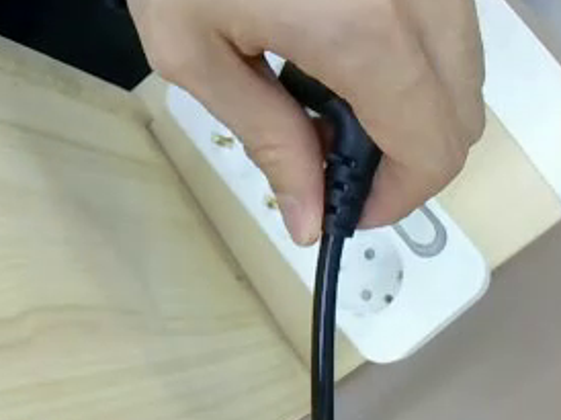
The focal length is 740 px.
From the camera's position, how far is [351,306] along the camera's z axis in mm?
323

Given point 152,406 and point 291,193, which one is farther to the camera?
point 152,406

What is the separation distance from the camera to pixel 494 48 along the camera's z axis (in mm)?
352

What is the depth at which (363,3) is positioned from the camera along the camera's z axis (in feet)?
0.527

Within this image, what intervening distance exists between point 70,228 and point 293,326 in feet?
0.481

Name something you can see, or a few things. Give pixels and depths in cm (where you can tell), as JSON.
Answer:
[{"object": "cable", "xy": [326, 353]}, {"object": "white power strip", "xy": [379, 273], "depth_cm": 32.1}]

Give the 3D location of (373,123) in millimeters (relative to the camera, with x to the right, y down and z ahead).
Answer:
(23, -21, 179)

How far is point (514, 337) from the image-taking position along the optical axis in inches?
15.16

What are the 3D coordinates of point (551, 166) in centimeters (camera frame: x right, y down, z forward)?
(13.0, -2.2, 33.9)

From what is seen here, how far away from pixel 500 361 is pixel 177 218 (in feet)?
0.623

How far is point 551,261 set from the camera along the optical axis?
383 mm

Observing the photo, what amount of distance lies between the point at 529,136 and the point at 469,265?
0.079 meters

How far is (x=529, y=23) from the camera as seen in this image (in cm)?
36.4

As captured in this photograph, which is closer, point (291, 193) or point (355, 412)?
point (291, 193)

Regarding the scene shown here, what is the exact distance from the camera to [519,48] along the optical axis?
1.144 feet

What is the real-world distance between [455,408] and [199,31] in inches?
11.35

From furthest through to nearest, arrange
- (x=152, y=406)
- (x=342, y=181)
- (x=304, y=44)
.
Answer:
1. (x=152, y=406)
2. (x=342, y=181)
3. (x=304, y=44)

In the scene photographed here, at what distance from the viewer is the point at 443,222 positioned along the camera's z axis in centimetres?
31.6
